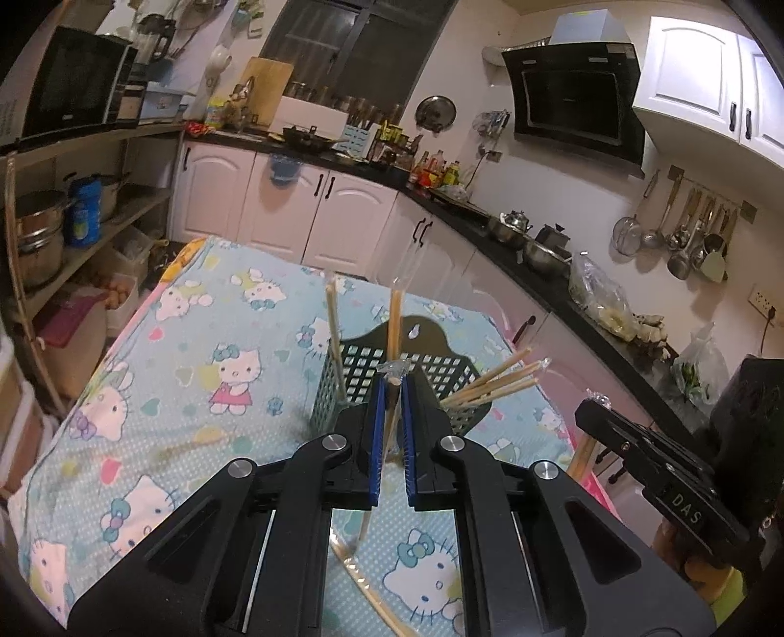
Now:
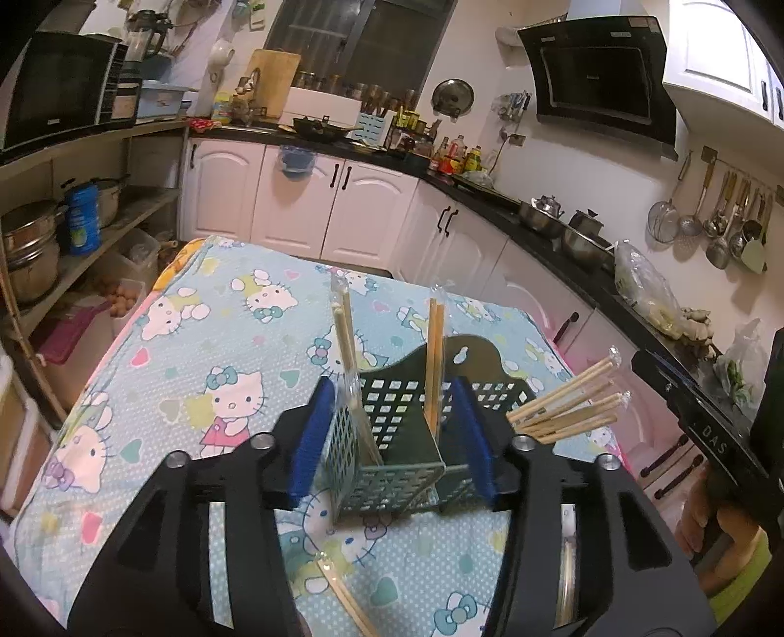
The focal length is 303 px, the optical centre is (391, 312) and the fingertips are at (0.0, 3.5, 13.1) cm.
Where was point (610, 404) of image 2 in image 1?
[533, 368]
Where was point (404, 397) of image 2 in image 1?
[372, 362]
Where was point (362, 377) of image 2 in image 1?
[342, 343]
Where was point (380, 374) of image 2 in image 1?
[355, 341]
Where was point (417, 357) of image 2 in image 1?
[381, 330]
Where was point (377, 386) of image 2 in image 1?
[352, 352]
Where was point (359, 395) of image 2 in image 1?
[339, 358]
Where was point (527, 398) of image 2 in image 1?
[474, 377]
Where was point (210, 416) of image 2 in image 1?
[217, 381]
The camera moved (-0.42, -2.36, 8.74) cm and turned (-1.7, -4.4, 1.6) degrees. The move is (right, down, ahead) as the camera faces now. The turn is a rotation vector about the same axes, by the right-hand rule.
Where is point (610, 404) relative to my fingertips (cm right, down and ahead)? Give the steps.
Same point in image 1: (533, 368)
Lens distortion: too large to triangulate
Depth by eye ≈ 18.1 cm
Right of the camera ≈ 17.0 cm
Down from the camera ≈ 7.1 cm
From the fingertips = (right, down, depth) - fingertips = (17.0, 7.1, 18.1) - (0.0, 3.5, 13.1) = (17.0, 3.6, 5.0) cm
Between the fingers? no
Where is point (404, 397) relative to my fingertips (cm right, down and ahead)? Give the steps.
Same point in image 1: (372, 362)
Lens distortion: small
With the camera's turn undone = (372, 362) rotated by (1.7, 4.4, -1.6) degrees = (397, 353)
Parallax in y = 353 - 397 = -44 px
Pixels from centre = 353 - 312 = 41 px
Depth = (focal length × move down - pixels from centre × move ahead) / parallax = (303 × (-2.36) - 41 × 8.74) / (-44) = (-715.08 - 358.34) / (-44) = -1073.42 / (-44) = 24.4 cm
Right of the camera ≈ 1.1 cm
Down from the camera ≈ 7.0 cm
From the fingertips = (right, down, depth) - fingertips = (1.1, 7.0, 24.4) - (0.0, 3.5, 13.1) = (1.1, 3.5, 11.3) cm
Between the fingers? no
